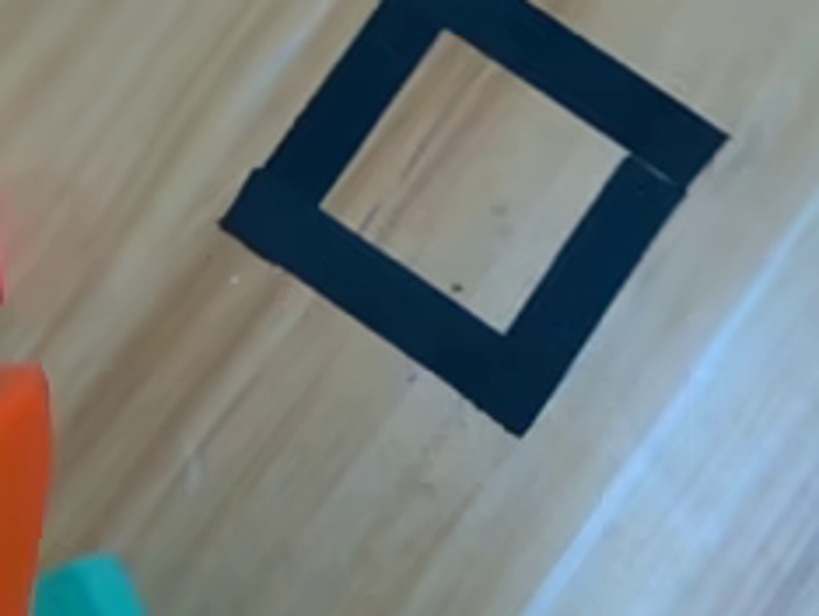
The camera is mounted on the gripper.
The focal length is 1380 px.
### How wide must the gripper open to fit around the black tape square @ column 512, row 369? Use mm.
101mm.

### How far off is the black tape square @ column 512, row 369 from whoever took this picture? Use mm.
377mm.

